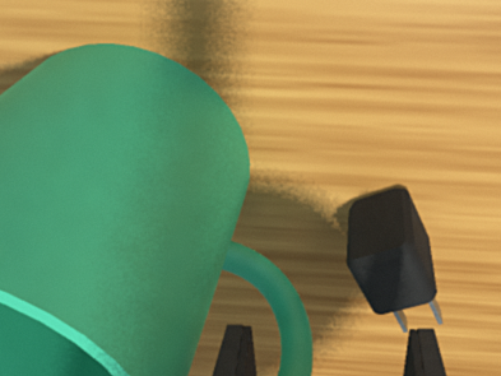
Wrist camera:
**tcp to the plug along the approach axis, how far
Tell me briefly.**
It's 1.3 inches.

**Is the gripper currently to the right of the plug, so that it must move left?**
no

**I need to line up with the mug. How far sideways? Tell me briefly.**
Around 1.8 inches left.

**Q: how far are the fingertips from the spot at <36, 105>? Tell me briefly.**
3.7 inches, roughly.

